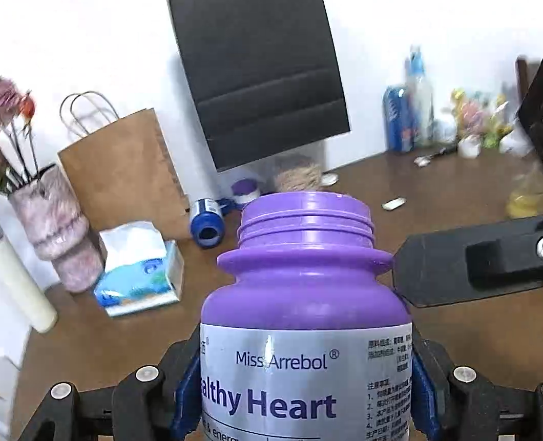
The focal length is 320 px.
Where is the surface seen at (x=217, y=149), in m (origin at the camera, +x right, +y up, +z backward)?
(-0.092, 0.119, -0.520)

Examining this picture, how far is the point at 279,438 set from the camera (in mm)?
62

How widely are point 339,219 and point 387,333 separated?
0.033m

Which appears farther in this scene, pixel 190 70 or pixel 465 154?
pixel 465 154

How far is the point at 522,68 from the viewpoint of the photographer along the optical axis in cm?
66.5

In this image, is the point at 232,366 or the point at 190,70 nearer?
the point at 232,366

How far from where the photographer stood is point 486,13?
64.0 centimetres

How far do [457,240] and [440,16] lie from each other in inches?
34.25

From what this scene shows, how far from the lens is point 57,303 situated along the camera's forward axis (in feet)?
1.740

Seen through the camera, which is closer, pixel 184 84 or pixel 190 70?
pixel 190 70

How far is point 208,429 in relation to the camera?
7.5 cm

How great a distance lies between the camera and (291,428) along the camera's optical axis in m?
0.062

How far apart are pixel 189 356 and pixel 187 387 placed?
0.038ft

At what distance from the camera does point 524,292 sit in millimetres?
294

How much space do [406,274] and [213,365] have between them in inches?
2.28

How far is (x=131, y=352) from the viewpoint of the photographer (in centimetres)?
38.4

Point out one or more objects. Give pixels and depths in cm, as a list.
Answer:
- brown table (435, 199): 52.4 cm
- purple bottle (308, 376): 6.5 cm

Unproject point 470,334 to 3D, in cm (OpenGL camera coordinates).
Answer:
(21.6, -12.6, -28.0)
